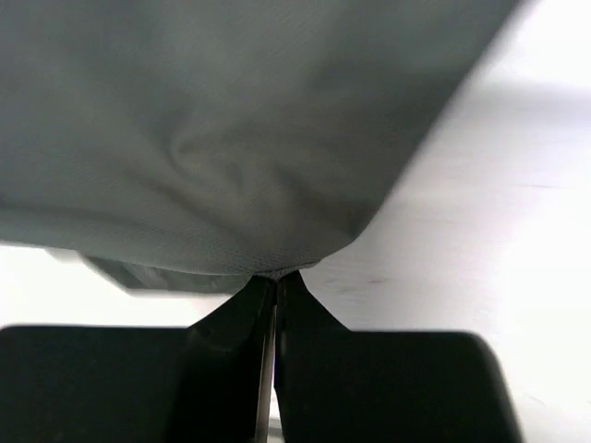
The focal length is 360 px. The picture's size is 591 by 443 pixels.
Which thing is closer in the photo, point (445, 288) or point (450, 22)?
point (450, 22)

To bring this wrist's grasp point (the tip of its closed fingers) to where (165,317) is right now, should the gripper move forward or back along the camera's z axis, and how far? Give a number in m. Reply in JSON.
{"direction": "forward", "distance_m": 0.047}

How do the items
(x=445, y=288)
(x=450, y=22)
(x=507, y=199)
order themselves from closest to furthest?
(x=450, y=22), (x=507, y=199), (x=445, y=288)

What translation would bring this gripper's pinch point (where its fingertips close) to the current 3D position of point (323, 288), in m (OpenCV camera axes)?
(0.019, 0.012, 0.017)

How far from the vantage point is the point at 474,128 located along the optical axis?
0.12 meters

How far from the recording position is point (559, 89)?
0.11 m

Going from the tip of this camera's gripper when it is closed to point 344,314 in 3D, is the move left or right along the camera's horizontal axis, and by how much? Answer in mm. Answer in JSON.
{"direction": "right", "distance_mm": 29}

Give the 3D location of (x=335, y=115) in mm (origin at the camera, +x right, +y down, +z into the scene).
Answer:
(14, -39, 127)

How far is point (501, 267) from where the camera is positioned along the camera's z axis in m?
0.14

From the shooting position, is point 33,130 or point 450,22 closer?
point 450,22

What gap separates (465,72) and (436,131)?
0.067 feet

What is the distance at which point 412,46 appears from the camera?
0.11m

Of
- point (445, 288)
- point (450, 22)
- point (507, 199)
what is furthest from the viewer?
point (445, 288)

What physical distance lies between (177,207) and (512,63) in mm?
129

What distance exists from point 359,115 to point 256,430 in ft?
0.33

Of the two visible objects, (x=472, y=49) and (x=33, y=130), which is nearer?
(x=472, y=49)

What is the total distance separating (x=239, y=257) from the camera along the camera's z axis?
0.14 m

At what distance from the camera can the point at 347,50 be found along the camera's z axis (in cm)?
11.6

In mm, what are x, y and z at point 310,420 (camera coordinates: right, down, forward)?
(1, 16, 29)

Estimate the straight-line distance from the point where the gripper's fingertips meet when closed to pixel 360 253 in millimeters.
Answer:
35

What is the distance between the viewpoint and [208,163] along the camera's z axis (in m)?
0.14

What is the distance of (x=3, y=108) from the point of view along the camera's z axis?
5.64 inches

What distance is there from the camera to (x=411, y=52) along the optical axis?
11.3cm

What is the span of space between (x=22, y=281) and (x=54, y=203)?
0.284 ft

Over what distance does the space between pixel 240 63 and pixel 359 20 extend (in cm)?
4.2

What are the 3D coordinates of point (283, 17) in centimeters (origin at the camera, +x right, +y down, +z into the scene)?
(-0.4, -6.7, 11.5)
